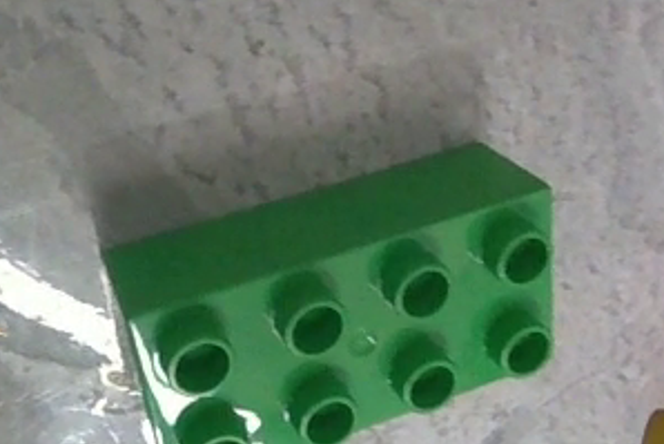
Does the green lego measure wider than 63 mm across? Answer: no
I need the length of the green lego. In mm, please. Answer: 60 mm
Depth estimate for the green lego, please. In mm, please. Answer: 120 mm
